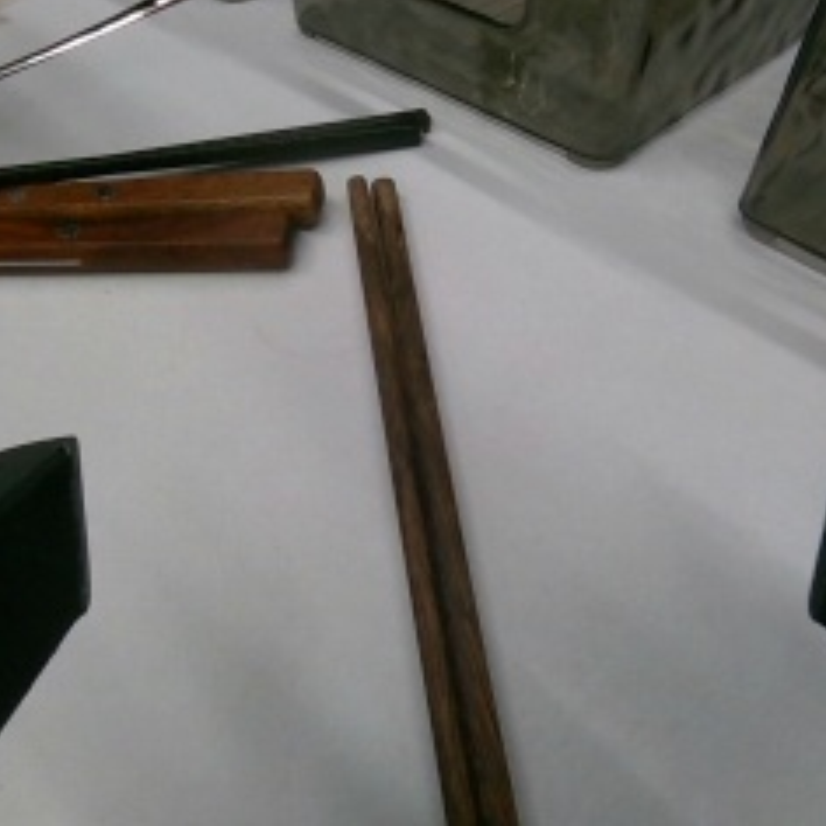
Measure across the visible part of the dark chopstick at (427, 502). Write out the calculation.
Real span ≈ 1.1 cm
Opposite edges: (399, 507), (454, 498)
Span in pixels = sqrt((454 - 399)^2 + (507 - 498)^2) = 56 px
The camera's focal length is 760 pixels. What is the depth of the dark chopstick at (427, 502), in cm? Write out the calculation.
Depth = focal length * real span / span in pixels = 760 * 1.1 / 56 = 14.9 cm
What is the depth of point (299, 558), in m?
0.15
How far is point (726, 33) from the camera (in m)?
0.23
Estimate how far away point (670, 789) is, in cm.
12.2
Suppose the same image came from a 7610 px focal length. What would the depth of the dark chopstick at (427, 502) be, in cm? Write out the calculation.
Depth = focal length * real span / span in pixels = 7610 * 1.1 / 56 = 149.5 cm
